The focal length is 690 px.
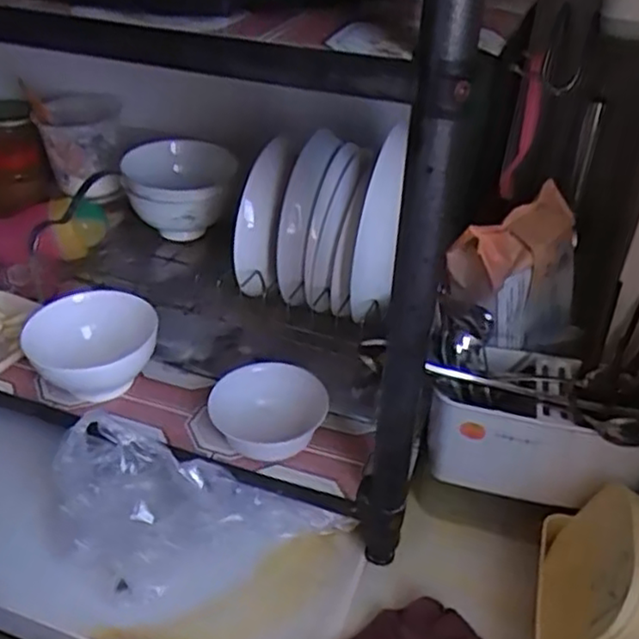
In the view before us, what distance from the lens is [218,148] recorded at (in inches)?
33.58

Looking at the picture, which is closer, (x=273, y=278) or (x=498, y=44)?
(x=498, y=44)

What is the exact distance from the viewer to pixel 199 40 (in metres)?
0.412

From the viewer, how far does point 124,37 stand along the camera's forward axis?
43.8 cm

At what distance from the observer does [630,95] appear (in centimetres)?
67.8

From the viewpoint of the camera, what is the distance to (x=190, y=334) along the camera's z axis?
0.789 metres

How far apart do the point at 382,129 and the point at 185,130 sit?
1.173ft

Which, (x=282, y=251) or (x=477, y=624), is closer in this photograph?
(x=477, y=624)

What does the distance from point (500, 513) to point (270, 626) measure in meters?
0.245

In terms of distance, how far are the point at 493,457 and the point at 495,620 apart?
13.4cm

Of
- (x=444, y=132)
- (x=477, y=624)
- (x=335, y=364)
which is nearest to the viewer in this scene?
(x=444, y=132)

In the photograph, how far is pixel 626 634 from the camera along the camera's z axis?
479mm

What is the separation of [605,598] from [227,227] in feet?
1.930

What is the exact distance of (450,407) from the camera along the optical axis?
1.921ft

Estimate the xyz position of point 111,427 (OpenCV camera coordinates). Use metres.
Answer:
(-0.165, 0.085, 0.544)

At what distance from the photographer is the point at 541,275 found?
25.09 inches

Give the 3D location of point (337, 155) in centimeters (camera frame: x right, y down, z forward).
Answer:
(1.8, -16.0, 67.4)

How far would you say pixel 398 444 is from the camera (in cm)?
53.4

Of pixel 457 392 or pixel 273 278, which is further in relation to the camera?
pixel 273 278

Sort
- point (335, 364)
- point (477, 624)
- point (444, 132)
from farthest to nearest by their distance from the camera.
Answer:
point (335, 364) > point (477, 624) > point (444, 132)

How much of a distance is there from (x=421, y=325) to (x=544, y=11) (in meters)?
0.379

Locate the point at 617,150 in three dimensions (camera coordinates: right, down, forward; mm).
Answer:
(341, -194, 796)

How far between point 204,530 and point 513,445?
26.9cm
